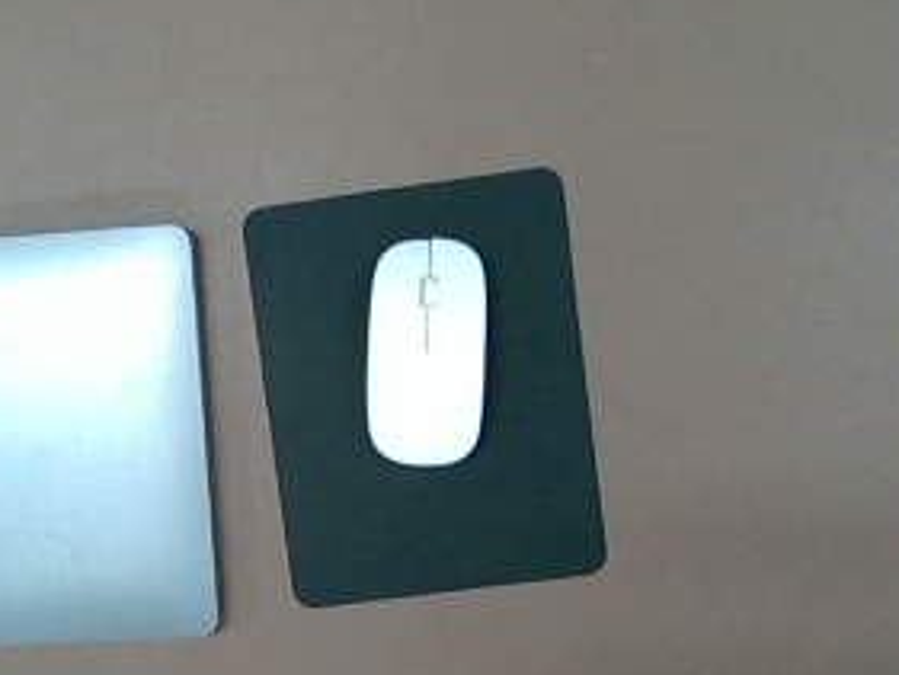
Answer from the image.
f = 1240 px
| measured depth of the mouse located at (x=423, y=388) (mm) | 619 |
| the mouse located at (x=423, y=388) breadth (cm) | 5.7 |
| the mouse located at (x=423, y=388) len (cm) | 11.3 |
